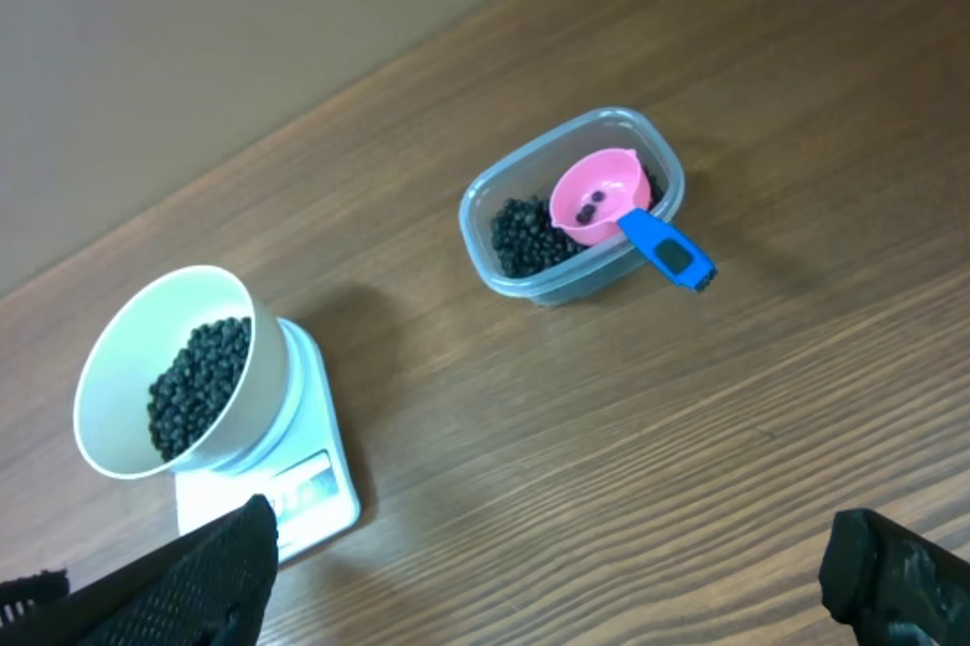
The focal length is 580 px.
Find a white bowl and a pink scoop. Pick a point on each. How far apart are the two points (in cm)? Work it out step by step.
White bowl: at (200, 295), depth ~ 48.7 cm
Pink scoop: at (608, 176), depth ~ 45.1 cm
Gap across the image ~ 35.2 cm
Depth gap = 48.7 - 45.1 = 3.6 cm
Total distance = sqrt(gap across the image**2 + depth gap**2) = sqrt(35.2**2 + 3.6**2) = 35.4 cm
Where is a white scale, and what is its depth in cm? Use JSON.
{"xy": [291, 469], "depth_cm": 46.1}
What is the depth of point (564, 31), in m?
0.593
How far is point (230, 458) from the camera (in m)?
0.448
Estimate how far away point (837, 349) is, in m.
0.395
